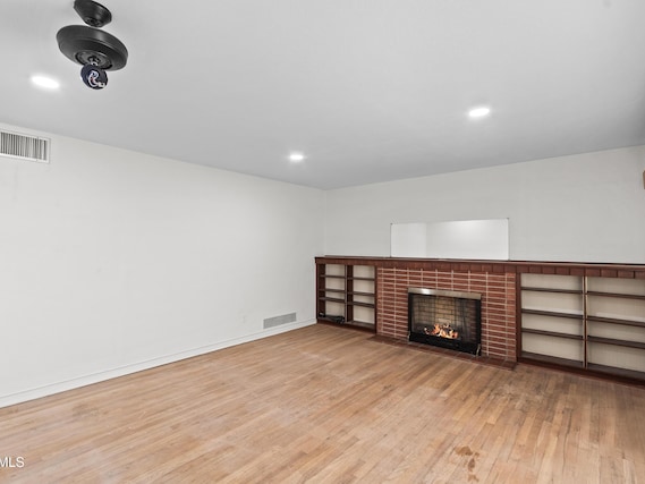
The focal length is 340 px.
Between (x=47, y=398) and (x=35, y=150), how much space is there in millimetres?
2451

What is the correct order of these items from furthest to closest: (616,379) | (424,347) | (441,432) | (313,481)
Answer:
(424,347), (616,379), (441,432), (313,481)

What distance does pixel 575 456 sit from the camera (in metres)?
2.48

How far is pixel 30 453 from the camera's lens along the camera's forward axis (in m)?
2.35

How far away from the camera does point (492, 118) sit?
10.1 feet

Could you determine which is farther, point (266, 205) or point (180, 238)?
point (266, 205)

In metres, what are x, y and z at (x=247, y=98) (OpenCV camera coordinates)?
(-0.57, -1.10, 2.58)

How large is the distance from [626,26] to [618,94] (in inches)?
41.3

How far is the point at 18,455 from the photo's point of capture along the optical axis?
2.33 metres

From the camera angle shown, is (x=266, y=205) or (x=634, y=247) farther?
(x=266, y=205)

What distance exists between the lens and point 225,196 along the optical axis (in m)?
5.05

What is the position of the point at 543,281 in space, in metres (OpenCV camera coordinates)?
(2.86, 0.52, 4.56)

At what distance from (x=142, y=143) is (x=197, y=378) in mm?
2696

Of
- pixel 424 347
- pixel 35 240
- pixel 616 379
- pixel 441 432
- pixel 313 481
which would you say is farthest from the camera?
pixel 424 347

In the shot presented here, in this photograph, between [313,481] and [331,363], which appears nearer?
[313,481]

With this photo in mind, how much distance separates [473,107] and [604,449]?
2747 millimetres

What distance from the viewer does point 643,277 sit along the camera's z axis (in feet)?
12.4

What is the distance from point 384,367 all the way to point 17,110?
451 cm

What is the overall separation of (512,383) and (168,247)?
4371 mm

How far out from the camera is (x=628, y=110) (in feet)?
9.69

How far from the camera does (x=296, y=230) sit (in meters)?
6.26

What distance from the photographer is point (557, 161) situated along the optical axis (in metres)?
4.50

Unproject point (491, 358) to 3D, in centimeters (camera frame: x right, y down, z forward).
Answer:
(223, 155, 463)
